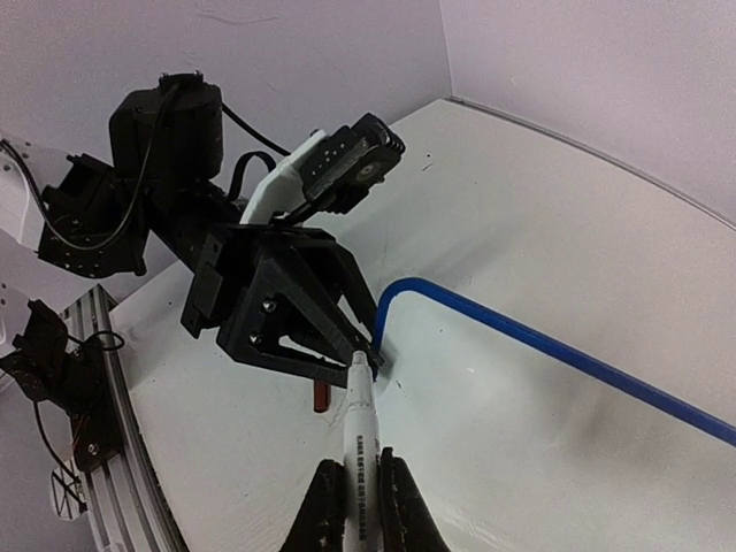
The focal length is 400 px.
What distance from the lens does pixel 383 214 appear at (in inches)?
20.43

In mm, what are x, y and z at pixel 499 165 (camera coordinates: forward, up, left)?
(537, 163, -203)

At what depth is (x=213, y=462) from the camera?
0.337 metres

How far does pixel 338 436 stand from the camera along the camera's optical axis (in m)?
0.333

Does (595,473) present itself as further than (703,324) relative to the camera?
No

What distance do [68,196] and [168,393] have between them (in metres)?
0.270

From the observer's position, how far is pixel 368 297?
0.229 m

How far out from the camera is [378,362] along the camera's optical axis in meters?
0.195

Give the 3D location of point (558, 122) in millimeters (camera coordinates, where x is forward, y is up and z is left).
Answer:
(575, 260, -333)

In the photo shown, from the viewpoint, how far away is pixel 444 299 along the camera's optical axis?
167 mm

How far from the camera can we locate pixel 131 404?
0.404m

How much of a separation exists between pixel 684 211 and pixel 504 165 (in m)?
0.270

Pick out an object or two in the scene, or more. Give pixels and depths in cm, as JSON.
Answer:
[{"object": "slim white marker", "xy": [359, 443], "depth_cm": 9.7}]

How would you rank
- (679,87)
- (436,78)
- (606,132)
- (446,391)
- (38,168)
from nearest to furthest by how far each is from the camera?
(446,391), (38,168), (679,87), (606,132), (436,78)

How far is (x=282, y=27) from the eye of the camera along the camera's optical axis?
48.7 centimetres

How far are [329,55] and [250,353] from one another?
527 millimetres

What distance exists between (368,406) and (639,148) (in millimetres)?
595
